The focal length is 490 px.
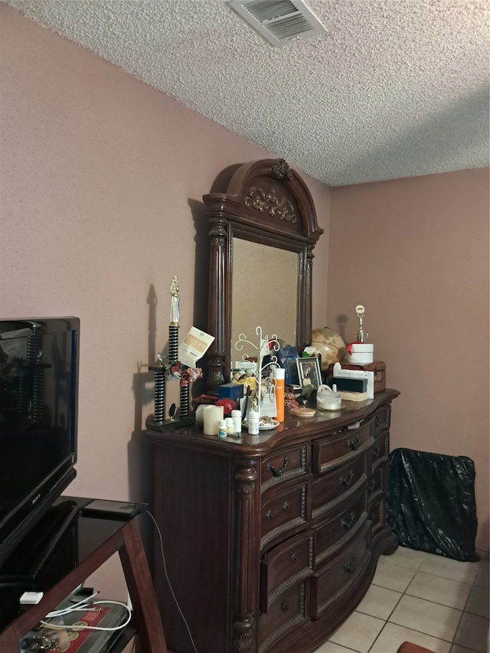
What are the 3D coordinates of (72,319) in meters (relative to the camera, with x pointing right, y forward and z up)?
(-0.53, 1.50, 0.02)

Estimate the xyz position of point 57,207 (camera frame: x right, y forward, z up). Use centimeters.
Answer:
(-62, 161, 39)

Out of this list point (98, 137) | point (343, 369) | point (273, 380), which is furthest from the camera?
point (343, 369)

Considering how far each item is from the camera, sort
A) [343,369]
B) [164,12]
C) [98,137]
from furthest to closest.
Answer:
[343,369], [98,137], [164,12]

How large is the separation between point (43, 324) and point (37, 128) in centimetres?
67

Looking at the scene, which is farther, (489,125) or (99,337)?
(489,125)

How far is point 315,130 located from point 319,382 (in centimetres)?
127

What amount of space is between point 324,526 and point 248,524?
0.54 metres

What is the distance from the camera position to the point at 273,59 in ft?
5.61

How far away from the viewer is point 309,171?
305 cm

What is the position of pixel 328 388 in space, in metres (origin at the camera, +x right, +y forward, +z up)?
(0.41, 2.39, -0.30)

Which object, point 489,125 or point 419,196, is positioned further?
point 419,196

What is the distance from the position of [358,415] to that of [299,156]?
1477 millimetres

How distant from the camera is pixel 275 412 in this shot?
2006 mm

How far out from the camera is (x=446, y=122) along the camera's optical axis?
2.24 m

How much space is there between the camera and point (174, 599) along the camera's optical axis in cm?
186

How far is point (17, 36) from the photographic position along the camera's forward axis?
146 centimetres

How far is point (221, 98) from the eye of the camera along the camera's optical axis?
2035 millimetres

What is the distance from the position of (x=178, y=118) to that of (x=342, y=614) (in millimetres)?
2318

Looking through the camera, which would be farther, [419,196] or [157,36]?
[419,196]

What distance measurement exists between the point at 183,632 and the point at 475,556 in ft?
6.18

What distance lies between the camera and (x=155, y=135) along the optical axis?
1.99 meters

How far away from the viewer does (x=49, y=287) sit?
1.58 m
